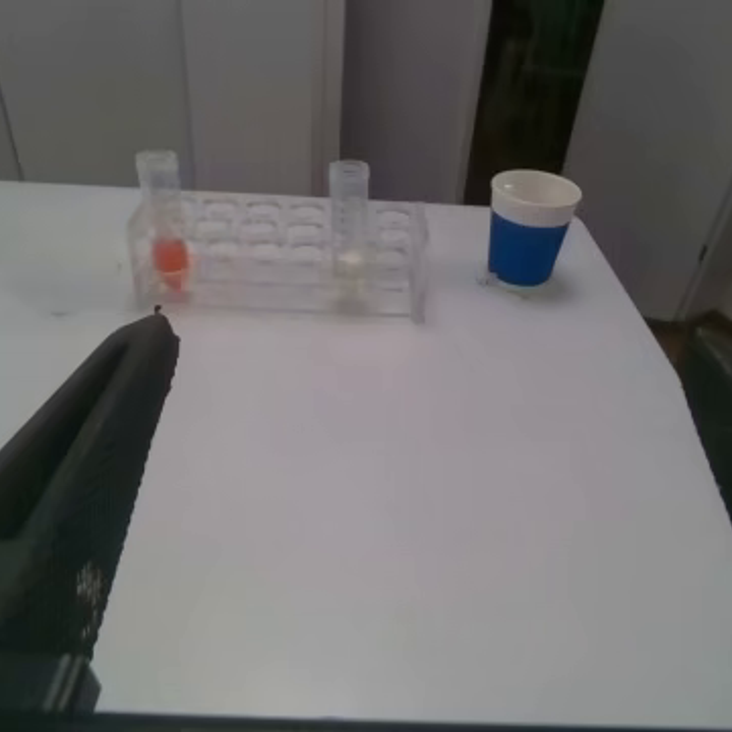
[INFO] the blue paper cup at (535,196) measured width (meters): 0.063
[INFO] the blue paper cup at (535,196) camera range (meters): 0.591
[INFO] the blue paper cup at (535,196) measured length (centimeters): 10.5
